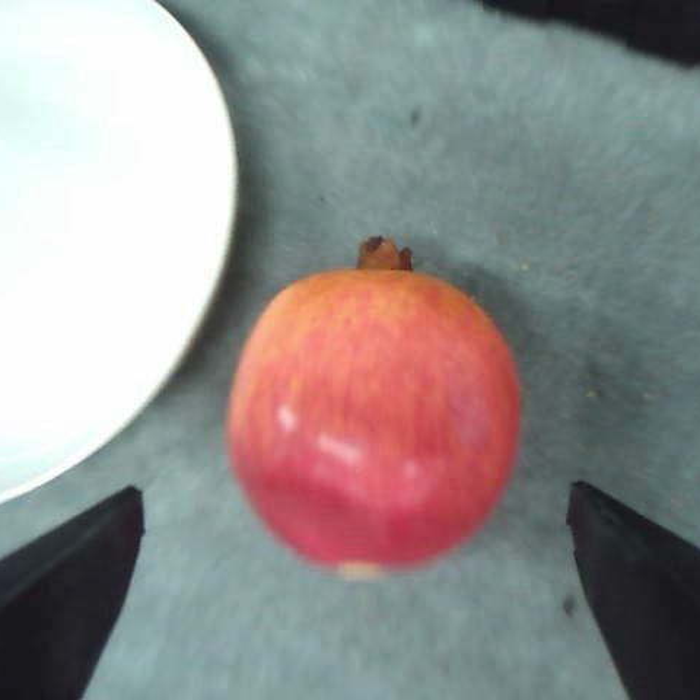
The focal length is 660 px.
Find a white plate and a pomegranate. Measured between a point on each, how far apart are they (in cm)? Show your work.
White plate: at (25, 248), depth ~ 24.8 cm
Pomegranate: at (374, 417), depth ~ 14.3 cm
Gap in the image plane ~ 13.8 cm
Depth gap = 24.8 - 14.3 = 10.5 cm
Straight-line distance = sqrt(gap in the image plane**2 + depth gap**2) = sqrt(13.8**2 + 10.5**2) = 17.3 cm
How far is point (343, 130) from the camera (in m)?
0.236
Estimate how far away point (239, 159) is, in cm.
24.2
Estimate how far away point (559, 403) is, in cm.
20.6
